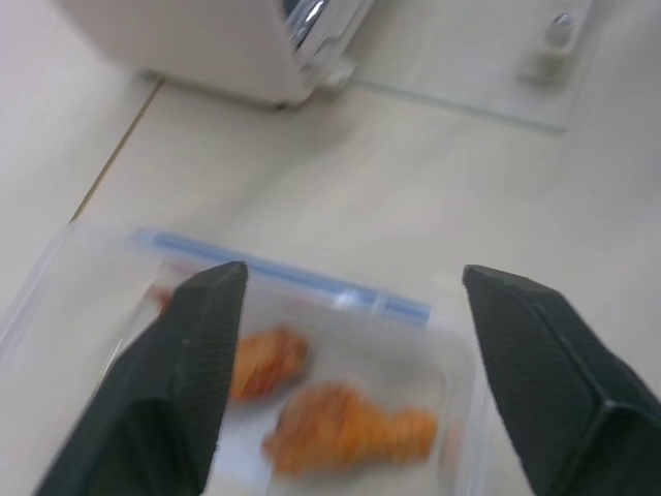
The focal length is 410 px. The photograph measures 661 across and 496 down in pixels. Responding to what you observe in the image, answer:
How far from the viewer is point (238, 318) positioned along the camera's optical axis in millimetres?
95

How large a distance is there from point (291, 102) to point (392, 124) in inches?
2.99

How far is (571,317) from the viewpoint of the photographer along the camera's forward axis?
0.068 metres

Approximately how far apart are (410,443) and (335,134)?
7.60 inches

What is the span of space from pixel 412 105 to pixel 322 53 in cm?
6.8

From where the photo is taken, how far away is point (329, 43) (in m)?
0.253

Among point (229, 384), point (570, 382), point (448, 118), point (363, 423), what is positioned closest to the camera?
point (570, 382)

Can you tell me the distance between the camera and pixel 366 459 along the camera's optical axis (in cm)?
19.2

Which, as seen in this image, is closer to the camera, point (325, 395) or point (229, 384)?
point (229, 384)

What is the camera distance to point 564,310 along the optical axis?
7.0 cm

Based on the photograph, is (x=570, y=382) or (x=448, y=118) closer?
(x=570, y=382)

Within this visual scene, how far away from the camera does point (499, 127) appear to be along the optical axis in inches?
9.80

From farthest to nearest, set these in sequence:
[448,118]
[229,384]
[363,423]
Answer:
[448,118] > [363,423] > [229,384]

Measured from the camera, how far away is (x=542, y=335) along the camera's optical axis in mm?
67

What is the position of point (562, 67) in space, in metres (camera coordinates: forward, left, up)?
(0.252, -0.146, 0.114)

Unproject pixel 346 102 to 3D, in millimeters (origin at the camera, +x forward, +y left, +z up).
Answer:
(283, -12, 102)

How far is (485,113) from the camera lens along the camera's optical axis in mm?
255

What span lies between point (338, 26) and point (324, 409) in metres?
0.227

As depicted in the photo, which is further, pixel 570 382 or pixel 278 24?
pixel 278 24

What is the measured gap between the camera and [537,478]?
0.068 m

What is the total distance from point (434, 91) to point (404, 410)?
202mm

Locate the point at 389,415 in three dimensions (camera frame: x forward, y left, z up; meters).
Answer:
(0.184, -0.027, -0.076)

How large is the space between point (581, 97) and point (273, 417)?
0.256 meters
